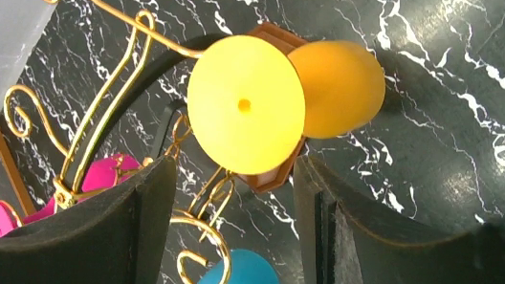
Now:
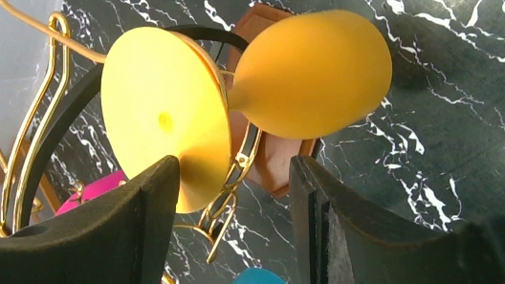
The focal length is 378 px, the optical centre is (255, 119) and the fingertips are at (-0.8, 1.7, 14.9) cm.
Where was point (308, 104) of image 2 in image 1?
[330, 111]
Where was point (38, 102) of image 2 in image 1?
[114, 79]
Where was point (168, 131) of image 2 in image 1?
[246, 114]
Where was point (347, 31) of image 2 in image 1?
[360, 60]
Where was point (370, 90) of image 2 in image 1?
[367, 108]
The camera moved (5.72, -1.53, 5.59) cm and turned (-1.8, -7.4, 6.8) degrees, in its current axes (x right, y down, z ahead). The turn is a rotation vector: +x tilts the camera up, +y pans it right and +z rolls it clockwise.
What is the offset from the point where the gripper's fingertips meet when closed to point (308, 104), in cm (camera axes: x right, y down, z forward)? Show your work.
In image 1: (330, 111)
Lens distortion: small
With the camera's turn undone = (330, 111) rotated by (1.8, 7.4, -6.8) degrees = (380, 87)
Disparity in x = 380 − 308 = 72 px
Pixels from centre = 380 − 255 = 125 px
Depth = (focal length × move right − pixels from centre × move ahead) ÷ disparity = (378 × 5.72 − 125 × 5.59) ÷ 72 = (2162.16 − 698.75) ÷ 72 = 1463.41 ÷ 72 = 20.3 cm
Right of the camera = (x − centre x) × depth ÷ focal length = (308 − 255) × 20.3 ÷ 378 = 2.8 cm
Down from the camera = (y − centre y) × depth ÷ focal length = (104 − 119) × 20.3 ÷ 378 = -0.8 cm
Offset = (right, down, depth) − fingertips = (2.8, -0.8, 20.3) − (-0.8, 1.7, 14.9) = (3.6, -2.5, 5.4) cm
Between the fingers? no
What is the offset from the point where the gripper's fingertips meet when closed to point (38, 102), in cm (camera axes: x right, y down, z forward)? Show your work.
In image 1: (114, 79)
Lens distortion: small
With the camera's turn undone = (114, 79) rotated by (1.8, 7.4, -6.8) degrees = (163, 82)
Disparity in x = 163 − 38 = 125 px
Pixels from centre = 163 − 255 = -92 px
Depth = (focal length × move right − pixels from centre × move ahead) ÷ disparity = (378 × 5.72 − (-92) × 5.59) ÷ 125 = (2162.16 − (-514.28)) ÷ 125 = 2676.44 ÷ 125 = 21.4 cm
Right of the camera = (x − centre x) × depth ÷ focal length = (38 − 255) × 21.4 ÷ 378 = -12.3 cm
Down from the camera = (y − centre y) × depth ÷ focal length = (102 − 119) × 21.4 ÷ 378 = -1.0 cm
Offset = (right, down, depth) − fingertips = (-12.3, -1.0, 21.4) − (-0.8, 1.7, 14.9) = (-11.5, -2.7, 6.5) cm
Between the fingers? no
